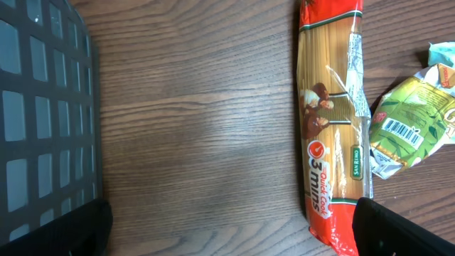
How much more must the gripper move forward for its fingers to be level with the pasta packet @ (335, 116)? Approx. 13.4 centimetres.
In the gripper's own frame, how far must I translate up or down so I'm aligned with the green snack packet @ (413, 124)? It's 2.8 centimetres down.
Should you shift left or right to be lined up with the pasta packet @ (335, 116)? Hmm, right.
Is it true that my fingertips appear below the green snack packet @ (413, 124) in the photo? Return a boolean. True.
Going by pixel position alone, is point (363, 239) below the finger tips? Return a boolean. True.
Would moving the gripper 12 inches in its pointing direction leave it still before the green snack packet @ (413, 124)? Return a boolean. false
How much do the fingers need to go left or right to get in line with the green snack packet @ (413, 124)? Looks like 19.2 centimetres to the right.
